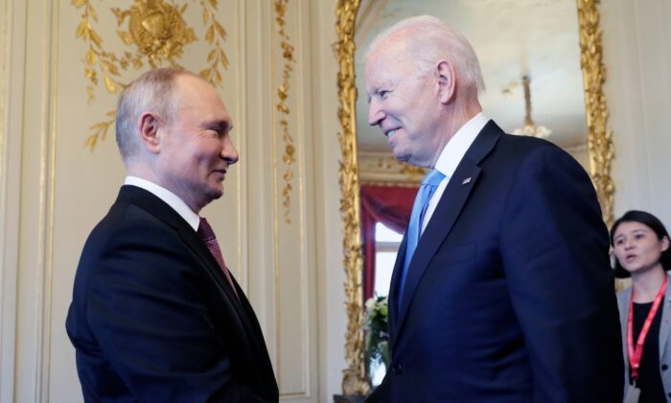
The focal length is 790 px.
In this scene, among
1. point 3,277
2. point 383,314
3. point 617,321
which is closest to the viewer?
point 617,321

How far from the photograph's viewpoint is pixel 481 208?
5.15 feet

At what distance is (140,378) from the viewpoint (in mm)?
1425

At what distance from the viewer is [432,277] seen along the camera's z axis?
1.59 metres

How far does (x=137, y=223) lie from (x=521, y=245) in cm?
74

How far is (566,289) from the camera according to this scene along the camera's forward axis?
1.42 meters

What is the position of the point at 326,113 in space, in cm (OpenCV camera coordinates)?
(-5, -47, 427)

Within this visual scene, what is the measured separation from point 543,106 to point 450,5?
71cm

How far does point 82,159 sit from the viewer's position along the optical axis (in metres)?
3.52

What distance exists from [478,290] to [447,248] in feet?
0.37

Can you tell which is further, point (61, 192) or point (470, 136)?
point (61, 192)

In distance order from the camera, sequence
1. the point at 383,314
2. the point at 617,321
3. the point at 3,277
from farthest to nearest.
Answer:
the point at 383,314
the point at 3,277
the point at 617,321

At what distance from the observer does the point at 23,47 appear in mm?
3426

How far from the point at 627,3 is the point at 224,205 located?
2.17 meters

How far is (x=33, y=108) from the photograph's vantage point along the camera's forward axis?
3418 mm

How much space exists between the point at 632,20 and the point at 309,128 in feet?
5.52

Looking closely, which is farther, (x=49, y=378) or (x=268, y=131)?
(x=268, y=131)

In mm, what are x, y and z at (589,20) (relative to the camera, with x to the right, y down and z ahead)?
(1220, -869, 3803)

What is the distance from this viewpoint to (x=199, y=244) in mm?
1693

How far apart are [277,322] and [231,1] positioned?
1.66 metres

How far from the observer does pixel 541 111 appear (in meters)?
3.82

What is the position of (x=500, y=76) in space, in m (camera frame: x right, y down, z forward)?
(0.82, -0.62, 3.90)
